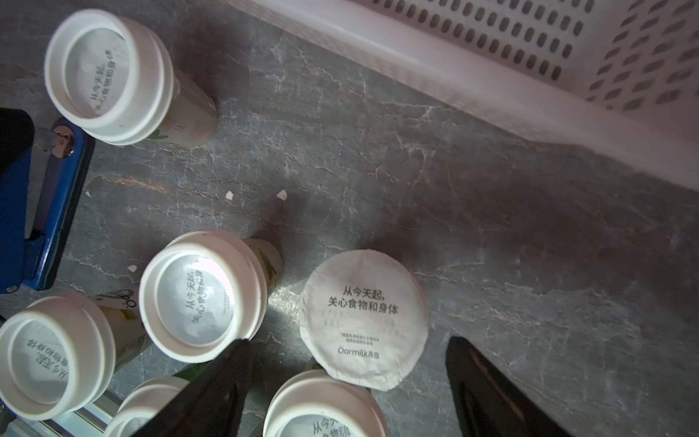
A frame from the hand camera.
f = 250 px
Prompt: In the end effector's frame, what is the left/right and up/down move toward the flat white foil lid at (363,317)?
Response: 1.0 cm right / 2.5 cm down.

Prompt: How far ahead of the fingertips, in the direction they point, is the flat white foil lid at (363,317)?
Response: 3.9 cm.

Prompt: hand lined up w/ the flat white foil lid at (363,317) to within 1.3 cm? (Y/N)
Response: N.

